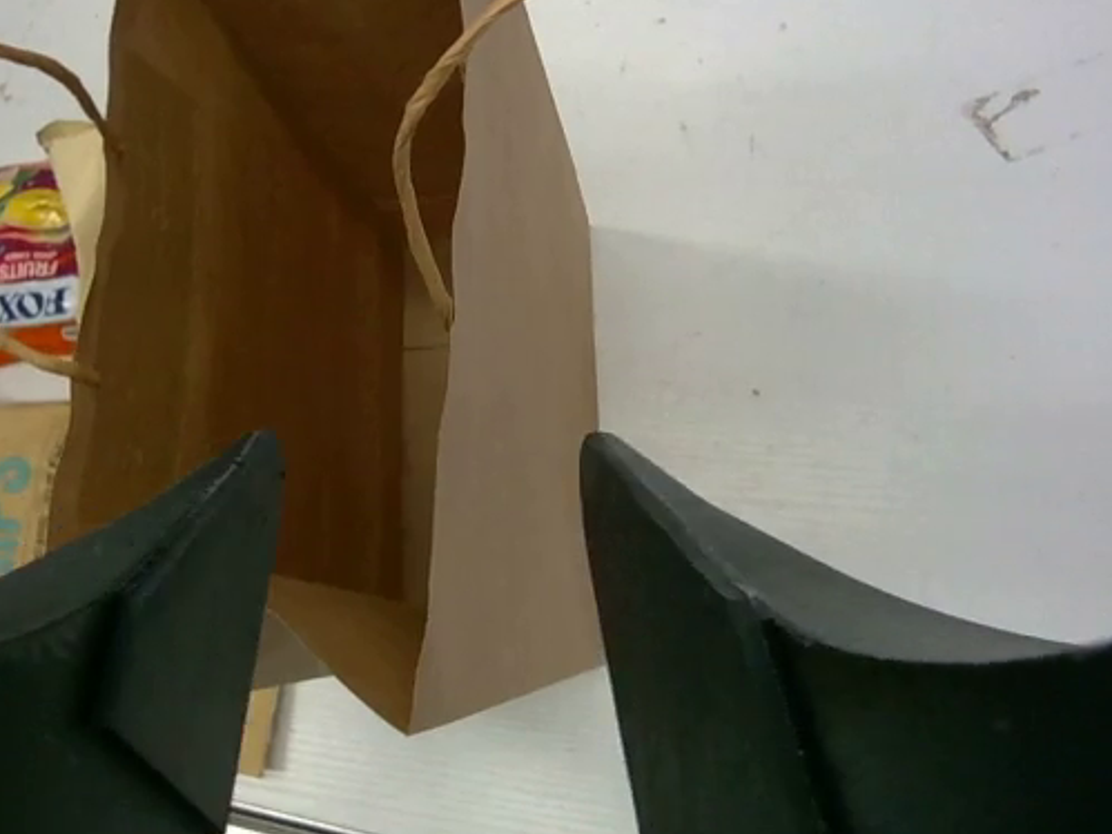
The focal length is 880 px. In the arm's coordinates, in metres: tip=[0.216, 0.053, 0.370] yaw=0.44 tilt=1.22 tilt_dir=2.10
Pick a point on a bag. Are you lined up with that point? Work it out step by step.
Bag: at (277, 43)
Spot straight below the gripper: (606, 589)
Offset right in the picture ≈ -0.093 m
Offset up in the picture ≈ 0.191 m
Picture right, in the arm's axes = (cos(yaw), sin(yaw)) = (cos(0.44), sin(0.44)) = (0.905, 0.426)
Picture up, in the arm's axes = (-sin(yaw), cos(yaw)) = (-0.426, 0.905)
Move = offset right × picture right + offset up × picture up = -0.093 × (0.905, 0.426) + 0.191 × (-0.426, 0.905) = (-0.166, 0.133) m
Target = tip + move = (0.216, 0.053) + (-0.166, 0.133) = (0.050, 0.186) m
Length of the move = √((-0.166)² + 0.133²) = 0.213 m
Lined up (within 0.02 m)? 0.213 ≥ 0.02, so no
